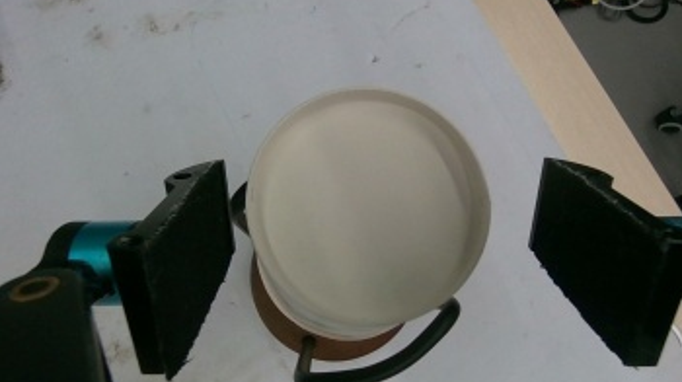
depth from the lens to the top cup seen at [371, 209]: 10 centimetres
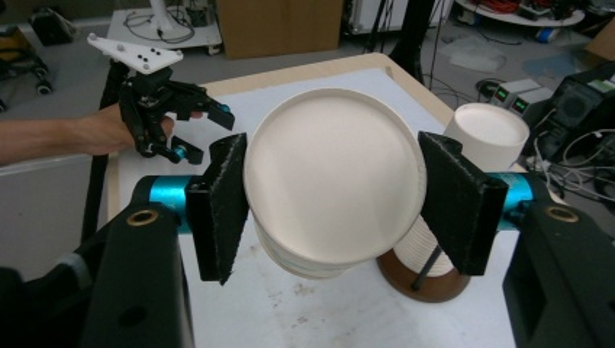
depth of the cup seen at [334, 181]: 10 centimetres
